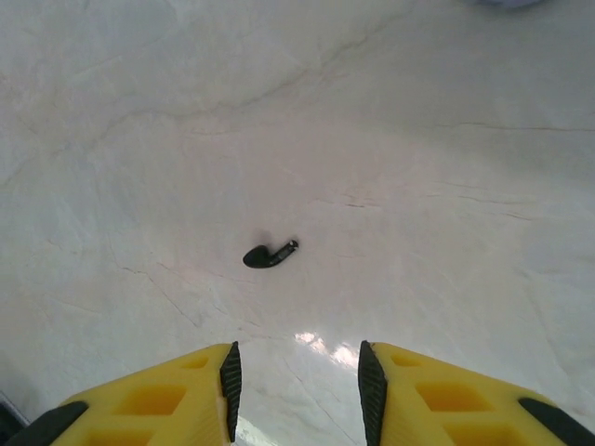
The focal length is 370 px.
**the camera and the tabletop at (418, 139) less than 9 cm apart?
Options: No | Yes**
No

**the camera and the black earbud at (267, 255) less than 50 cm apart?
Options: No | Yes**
Yes

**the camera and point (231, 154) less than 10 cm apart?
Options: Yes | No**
No

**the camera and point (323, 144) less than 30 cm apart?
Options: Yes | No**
Yes

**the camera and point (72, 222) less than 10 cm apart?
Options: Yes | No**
No

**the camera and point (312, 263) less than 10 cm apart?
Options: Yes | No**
No

